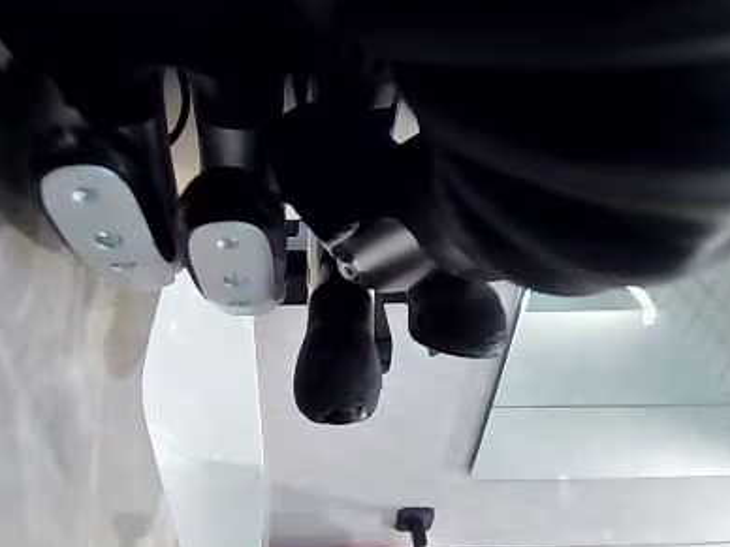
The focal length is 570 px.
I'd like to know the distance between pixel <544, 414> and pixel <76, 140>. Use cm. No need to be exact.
81 cm
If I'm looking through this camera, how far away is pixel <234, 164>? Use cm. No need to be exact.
9 cm
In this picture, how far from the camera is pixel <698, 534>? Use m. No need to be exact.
1.04 m
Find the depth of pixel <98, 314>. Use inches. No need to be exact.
4 in
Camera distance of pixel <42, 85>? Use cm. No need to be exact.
8 cm
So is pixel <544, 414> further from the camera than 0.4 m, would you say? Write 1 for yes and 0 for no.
1
